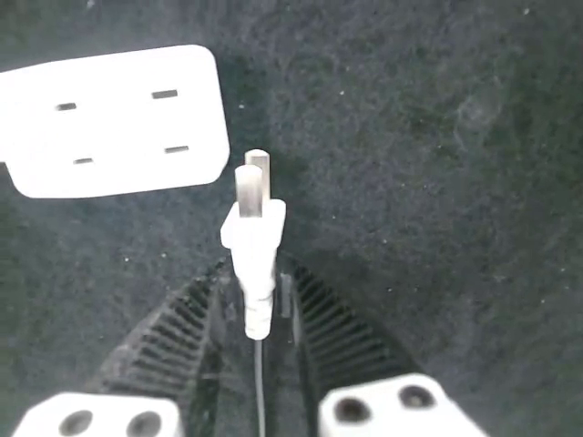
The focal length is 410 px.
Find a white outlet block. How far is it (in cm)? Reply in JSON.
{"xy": [115, 118], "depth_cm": 9.1}
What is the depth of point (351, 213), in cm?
12.0
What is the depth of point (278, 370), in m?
0.141
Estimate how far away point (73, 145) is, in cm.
9.4
